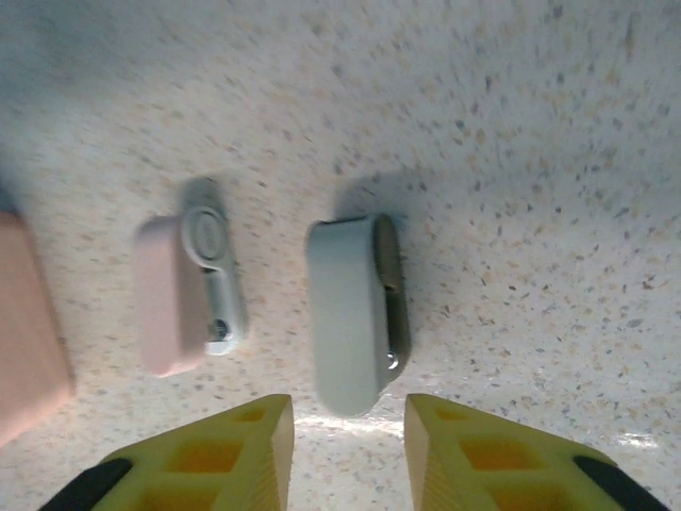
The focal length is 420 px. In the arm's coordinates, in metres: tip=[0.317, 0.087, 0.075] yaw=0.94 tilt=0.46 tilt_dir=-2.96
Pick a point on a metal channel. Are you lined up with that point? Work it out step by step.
Metal channel: pixel (349, 314)
Going straight down, the gripper lands at: (393, 348)
Gap right in the image ≈ -0.013 m
Gap up in the image ≈ 0.011 m
Image right, in the arm's axes = (cos(yaw), sin(yaw)) = (cos(0.94), sin(0.94)) = (0.590, 0.808)
Image up, in the arm's axes = (-sin(yaw), cos(yaw)) = (-0.808, 0.590)
Move = gap right * image right + gap up * image up = -0.013 * (0.590, 0.808) + 0.011 * (-0.808, 0.590) = (-0.017, -0.004) m
New position = tip + move = (0.317, 0.087) + (-0.017, -0.004) = (0.300, 0.083) m
Length of the move = sqrt((-0.017)^2 + (-0.004)^2) = 0.017 m
Lined up (within 0.02 m)? 0.017 < 0.02, so yes
